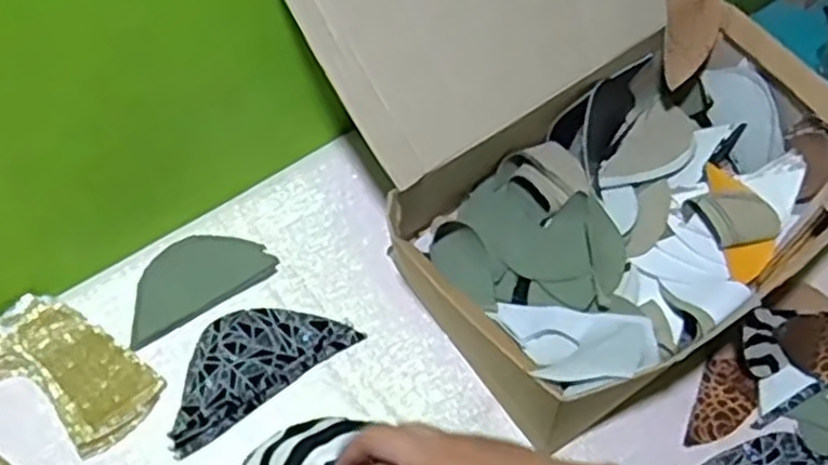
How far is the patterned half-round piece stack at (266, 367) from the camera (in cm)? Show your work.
Edges: (170, 450), (353, 327)
Actual span ≈ 16.3 cm
Apparent span = sqrt((353 - 170)^2 + (450 - 327)^2) = 220 px
Focal length ≈ 800 px
Distance = focal length * actual span / apparent span = 800 * 16.3 / 220 = 59.3 cm
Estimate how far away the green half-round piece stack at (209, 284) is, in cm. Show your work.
Edges: (130, 341), (277, 259)
Actual span ≈ 13.0 cm
Apparent span = sqrt((277 - 130)^2 + (341 - 259)^2) = 168 px
Distance = focal length * actual span / apparent span = 800 * 13.0 / 168 = 61.9 cm
